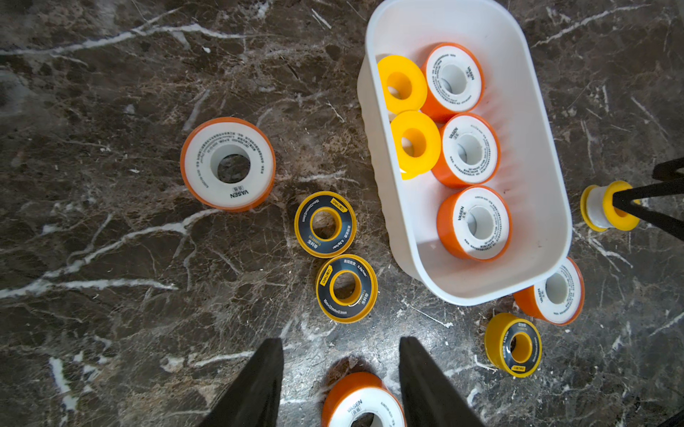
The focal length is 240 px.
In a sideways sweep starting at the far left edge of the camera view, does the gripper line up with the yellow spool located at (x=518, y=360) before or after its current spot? After.
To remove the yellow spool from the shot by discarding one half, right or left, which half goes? Right.
